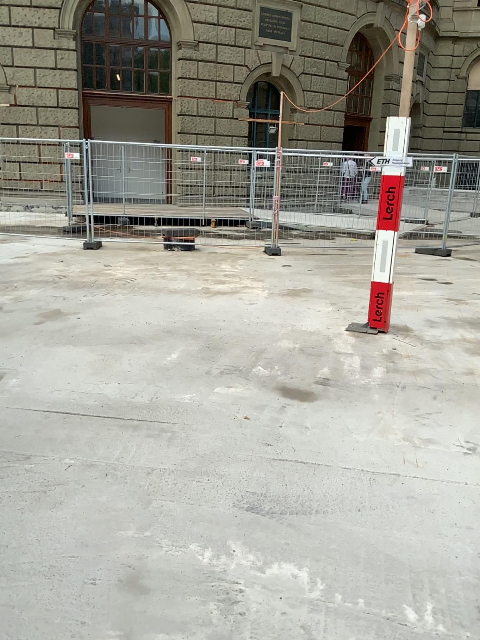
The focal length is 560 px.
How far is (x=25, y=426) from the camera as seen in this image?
10.5 ft

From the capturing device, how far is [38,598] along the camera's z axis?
1.96 metres

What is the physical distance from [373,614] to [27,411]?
2.33 metres

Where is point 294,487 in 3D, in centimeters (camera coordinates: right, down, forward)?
(26, 81, 271)

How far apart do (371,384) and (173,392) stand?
146 centimetres

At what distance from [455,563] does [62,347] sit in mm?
3374

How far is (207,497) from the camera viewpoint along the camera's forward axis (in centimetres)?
259

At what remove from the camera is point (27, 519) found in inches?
93.8

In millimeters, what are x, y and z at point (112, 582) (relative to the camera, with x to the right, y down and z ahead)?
(-463, 953, 2038)

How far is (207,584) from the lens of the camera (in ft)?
6.72

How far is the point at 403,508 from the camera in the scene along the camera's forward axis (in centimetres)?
256

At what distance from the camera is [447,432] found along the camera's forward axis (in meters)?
3.37

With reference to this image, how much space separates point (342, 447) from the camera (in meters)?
3.13

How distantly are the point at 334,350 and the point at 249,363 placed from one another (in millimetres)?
871

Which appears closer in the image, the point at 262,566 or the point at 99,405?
the point at 262,566

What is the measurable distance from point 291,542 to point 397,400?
181cm

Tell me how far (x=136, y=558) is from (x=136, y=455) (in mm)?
815

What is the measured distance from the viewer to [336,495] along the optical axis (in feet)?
8.70

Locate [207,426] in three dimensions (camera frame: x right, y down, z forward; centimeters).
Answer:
(-19, 63, 332)
